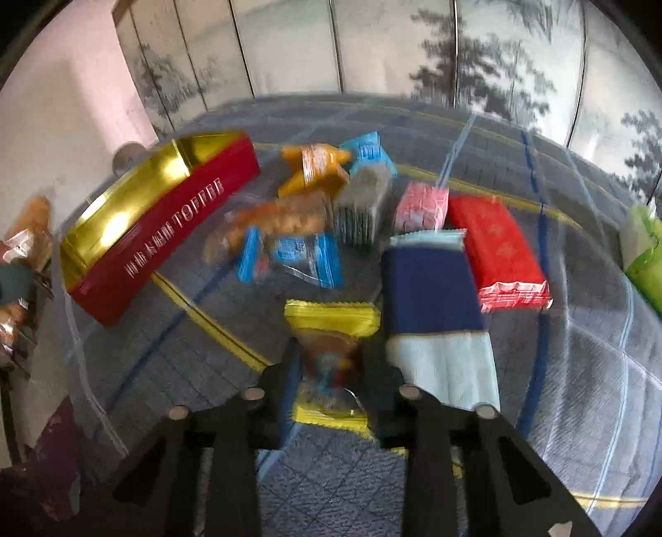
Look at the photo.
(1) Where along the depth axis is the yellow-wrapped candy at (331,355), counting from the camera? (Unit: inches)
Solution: 4.1 in
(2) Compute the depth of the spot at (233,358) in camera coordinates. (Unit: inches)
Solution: 5.2 in
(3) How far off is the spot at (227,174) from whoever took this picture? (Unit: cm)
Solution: 22.1 cm
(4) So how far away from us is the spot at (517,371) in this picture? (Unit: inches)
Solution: 4.1 in
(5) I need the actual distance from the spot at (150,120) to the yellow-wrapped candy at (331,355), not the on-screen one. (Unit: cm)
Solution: 263.7 cm
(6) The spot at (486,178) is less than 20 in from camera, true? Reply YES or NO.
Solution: YES
